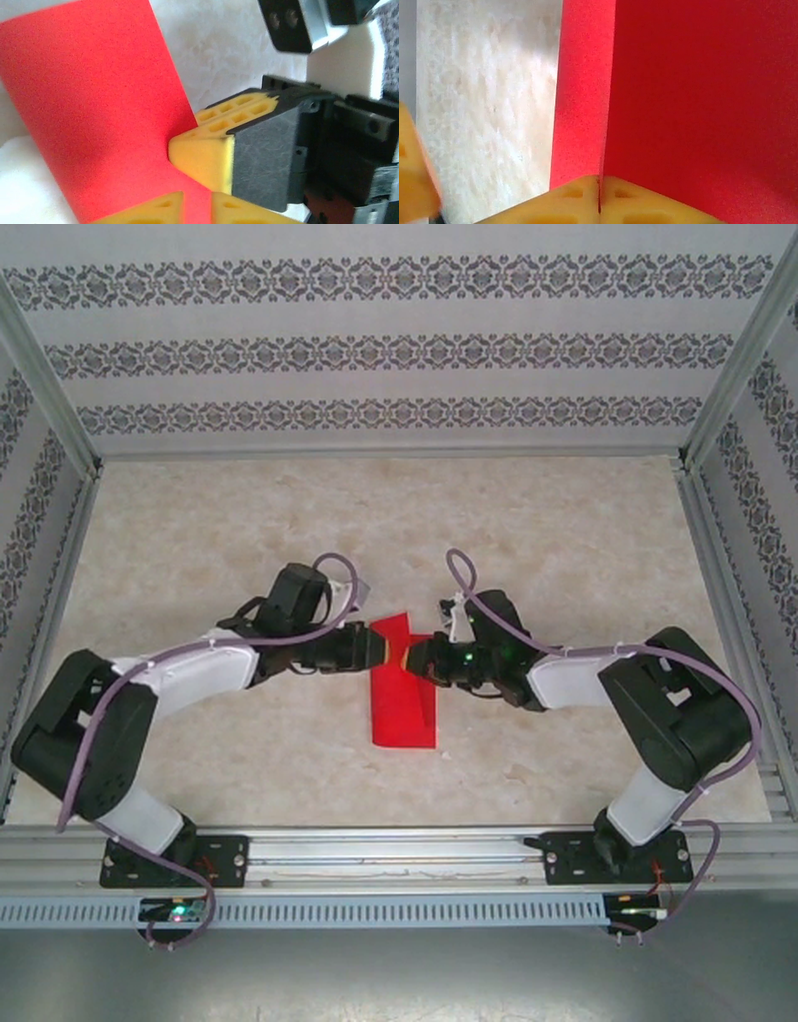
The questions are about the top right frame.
- my fingertips and the red sheet at (733, 72): how far apart? Measure in inches. A rough figure will do.
- 2in
